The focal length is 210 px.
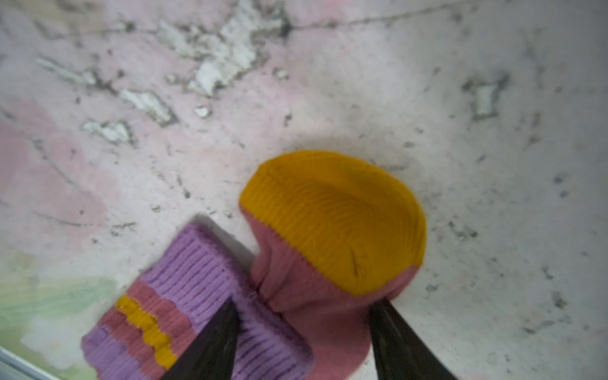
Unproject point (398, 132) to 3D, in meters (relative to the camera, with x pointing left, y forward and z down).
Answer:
(-0.032, 0.070, -0.016)

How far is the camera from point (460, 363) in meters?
0.107

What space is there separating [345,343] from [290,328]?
0.078 ft

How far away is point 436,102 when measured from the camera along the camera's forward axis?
0.066 metres

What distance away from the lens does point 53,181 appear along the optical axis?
8.7 cm

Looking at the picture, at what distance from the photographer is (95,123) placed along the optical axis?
7.7 centimetres

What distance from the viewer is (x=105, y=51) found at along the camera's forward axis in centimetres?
6.8

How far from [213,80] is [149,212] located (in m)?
0.058

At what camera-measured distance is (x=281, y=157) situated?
74 mm

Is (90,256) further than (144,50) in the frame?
Yes

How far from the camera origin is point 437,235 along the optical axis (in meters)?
0.082

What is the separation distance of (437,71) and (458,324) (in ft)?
0.337

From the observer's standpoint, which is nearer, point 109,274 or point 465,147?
point 465,147

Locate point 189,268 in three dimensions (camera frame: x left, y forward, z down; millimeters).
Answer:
(46, 89, 32)

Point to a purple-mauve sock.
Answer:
[328, 213]

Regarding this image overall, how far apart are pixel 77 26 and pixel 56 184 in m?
0.059

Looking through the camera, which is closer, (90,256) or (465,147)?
(465,147)

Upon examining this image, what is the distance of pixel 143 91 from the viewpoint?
7.2 centimetres
